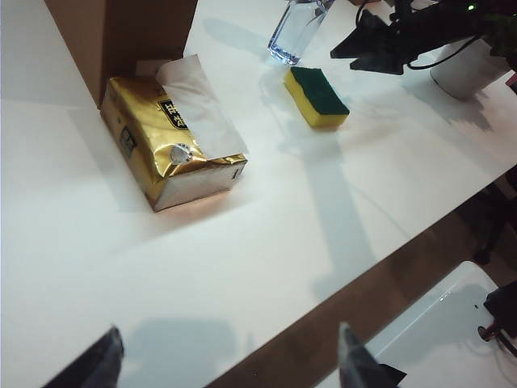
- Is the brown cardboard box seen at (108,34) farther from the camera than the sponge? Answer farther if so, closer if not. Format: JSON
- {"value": "closer"}
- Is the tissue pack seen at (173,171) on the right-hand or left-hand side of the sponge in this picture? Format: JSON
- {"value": "left"}
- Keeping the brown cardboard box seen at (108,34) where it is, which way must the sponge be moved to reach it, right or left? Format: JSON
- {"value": "left"}
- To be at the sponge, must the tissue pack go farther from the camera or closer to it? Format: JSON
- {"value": "farther"}
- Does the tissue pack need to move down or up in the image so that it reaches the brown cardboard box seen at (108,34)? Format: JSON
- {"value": "up"}
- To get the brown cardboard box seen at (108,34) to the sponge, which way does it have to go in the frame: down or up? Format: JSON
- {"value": "down"}
